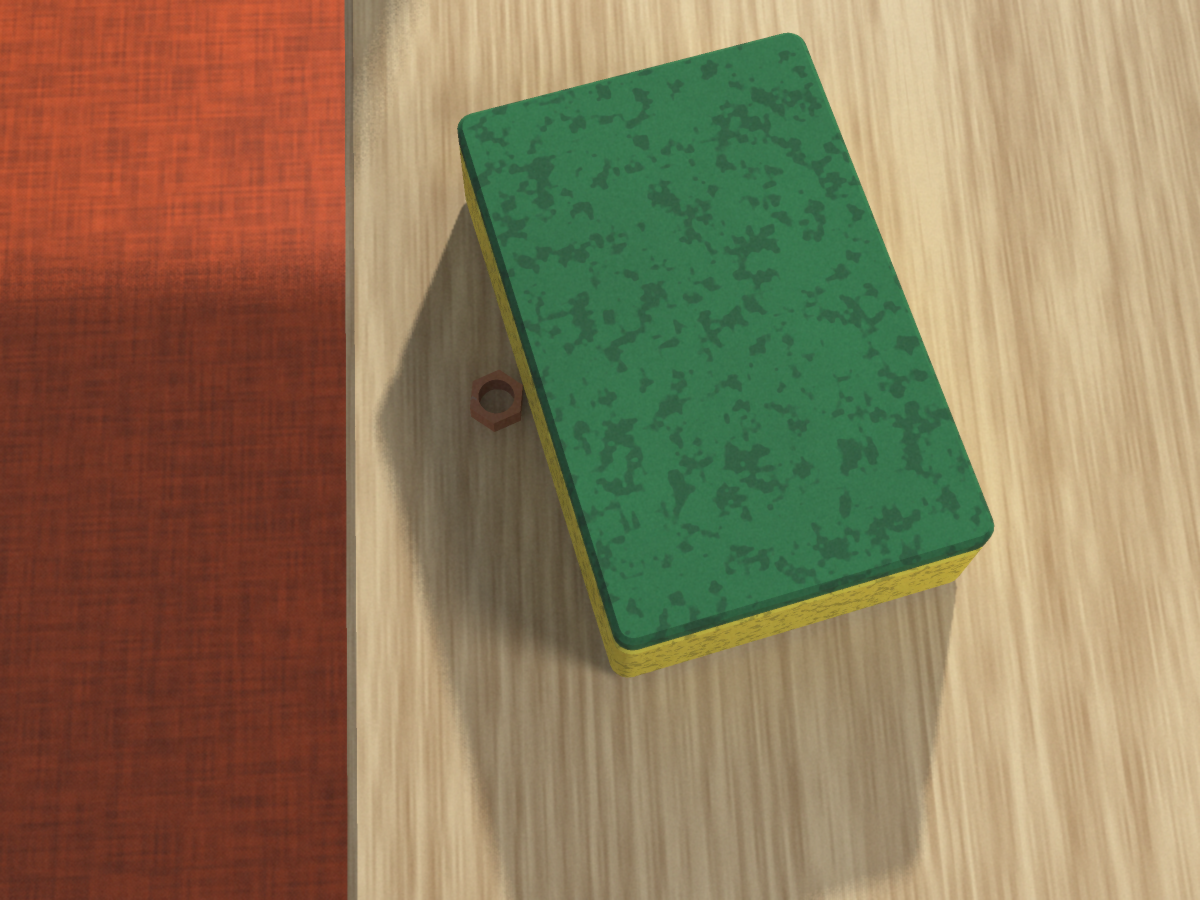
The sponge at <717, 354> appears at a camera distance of 0.311 meters.
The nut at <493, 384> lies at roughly 0.337 meters from the camera.
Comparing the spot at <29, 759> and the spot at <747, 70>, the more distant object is the spot at <29, 759>.
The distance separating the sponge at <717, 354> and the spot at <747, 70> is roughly 0.058 meters.
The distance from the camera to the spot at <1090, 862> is 0.312 meters.
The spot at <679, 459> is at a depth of 0.304 meters.
